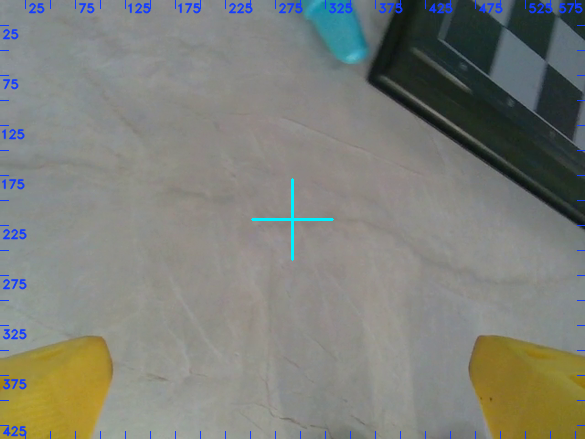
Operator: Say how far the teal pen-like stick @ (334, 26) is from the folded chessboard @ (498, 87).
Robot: The distance of the teal pen-like stick @ (334, 26) from the folded chessboard @ (498, 87) is about 10.7 cm.
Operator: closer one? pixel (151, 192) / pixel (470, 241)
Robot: Of pixel (151, 192) and pixel (470, 241), the lower depth value goes to pixel (151, 192).
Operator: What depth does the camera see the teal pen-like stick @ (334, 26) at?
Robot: The teal pen-like stick @ (334, 26) sits 20.2 cm from the camera.
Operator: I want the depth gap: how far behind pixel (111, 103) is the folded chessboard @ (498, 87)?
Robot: The additional distance from the camera to the folded chessboard @ (498, 87), beyond pixel (111, 103), is 4.1 cm.
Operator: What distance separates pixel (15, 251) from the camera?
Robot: The image puts pixel (15, 251) at a depth of 15.4 cm.
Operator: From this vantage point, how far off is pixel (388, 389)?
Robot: The camera sees pixel (388, 389) at a depth of 21.1 cm.
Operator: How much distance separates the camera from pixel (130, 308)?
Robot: The camera depth at pixel (130, 308) is 16.7 cm.
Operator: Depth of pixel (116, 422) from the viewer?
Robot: The estimated depth of pixel (116, 422) from the camera is 16.0 cm.
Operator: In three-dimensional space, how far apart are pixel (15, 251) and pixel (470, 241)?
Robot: The vector from pixel (15, 251) to pixel (470, 241) has a length of 26.2 cm.
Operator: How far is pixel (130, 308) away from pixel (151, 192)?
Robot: As the crow flies, pixel (130, 308) to pixel (151, 192) is 5.6 cm.
